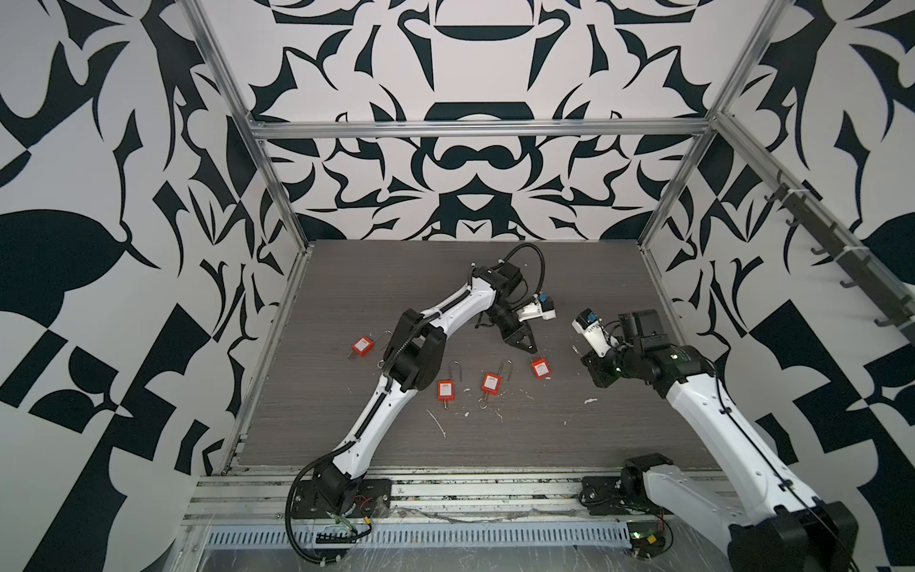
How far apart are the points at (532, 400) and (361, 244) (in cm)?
77.8
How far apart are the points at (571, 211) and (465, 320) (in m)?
0.684
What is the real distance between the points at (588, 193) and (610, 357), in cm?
64.2
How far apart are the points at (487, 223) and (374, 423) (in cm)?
78.1
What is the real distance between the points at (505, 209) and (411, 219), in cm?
31.9
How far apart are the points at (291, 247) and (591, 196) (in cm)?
102.5
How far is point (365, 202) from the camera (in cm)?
115.9
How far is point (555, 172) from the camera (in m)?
1.095
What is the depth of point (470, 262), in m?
0.840
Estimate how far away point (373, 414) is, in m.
0.647
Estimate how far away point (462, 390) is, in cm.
90.9
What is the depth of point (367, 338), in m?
0.988
